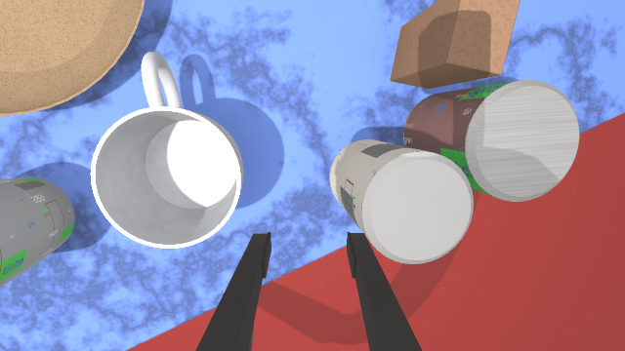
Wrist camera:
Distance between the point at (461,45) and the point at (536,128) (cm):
6.7
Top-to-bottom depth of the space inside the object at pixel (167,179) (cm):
6.9
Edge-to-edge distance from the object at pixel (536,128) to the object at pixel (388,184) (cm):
0.9
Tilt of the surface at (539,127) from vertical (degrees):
90
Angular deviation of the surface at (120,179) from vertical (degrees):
4
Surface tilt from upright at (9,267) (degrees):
1
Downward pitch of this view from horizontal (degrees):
79
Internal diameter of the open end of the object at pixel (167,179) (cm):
8.6
